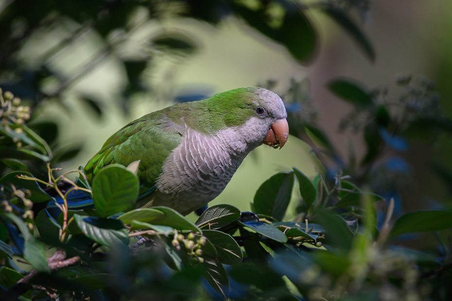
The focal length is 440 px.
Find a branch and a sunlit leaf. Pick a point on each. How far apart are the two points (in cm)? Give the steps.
Branch: at (53, 264), depth ≈ 29.8 cm
Sunlit leaf: at (224, 247), depth ≈ 31.6 cm
Difference across the image ≈ 11.5 cm
Depth difference = 31.6 - 29.8 = 1.8 cm
Total distance = sqrt(difference across the image^2 + depth difference^2) = sqrt(11.5^2 + 1.8^2) = 11.6 cm
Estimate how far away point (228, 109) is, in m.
0.455
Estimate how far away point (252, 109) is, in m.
0.453
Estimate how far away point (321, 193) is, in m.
0.388
